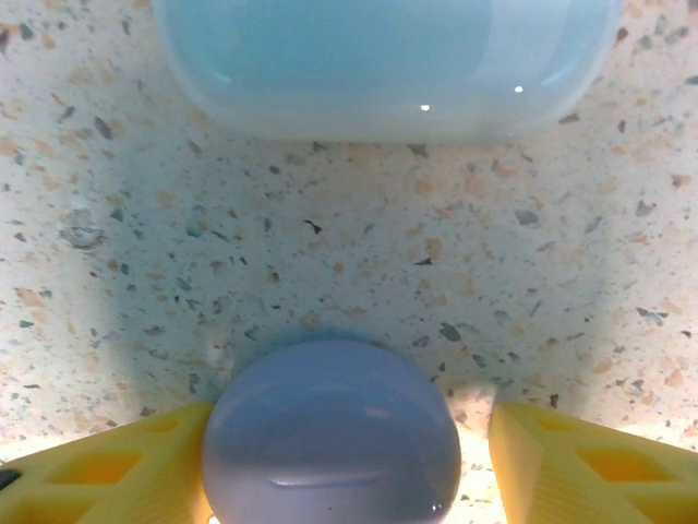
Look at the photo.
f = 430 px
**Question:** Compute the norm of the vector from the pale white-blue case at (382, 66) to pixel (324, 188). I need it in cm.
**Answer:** Looks like 2.8 cm.

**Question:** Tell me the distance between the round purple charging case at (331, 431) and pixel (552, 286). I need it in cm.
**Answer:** Somewhere around 5.0 cm.

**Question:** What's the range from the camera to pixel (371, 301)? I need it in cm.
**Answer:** Approximately 8.3 cm.

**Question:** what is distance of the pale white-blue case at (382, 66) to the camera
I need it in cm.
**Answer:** It's 5.1 cm away.

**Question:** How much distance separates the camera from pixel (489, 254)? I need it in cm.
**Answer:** I'd estimate 8.0 cm.

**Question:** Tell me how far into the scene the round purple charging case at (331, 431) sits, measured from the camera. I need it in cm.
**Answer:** 7.1 cm or so.

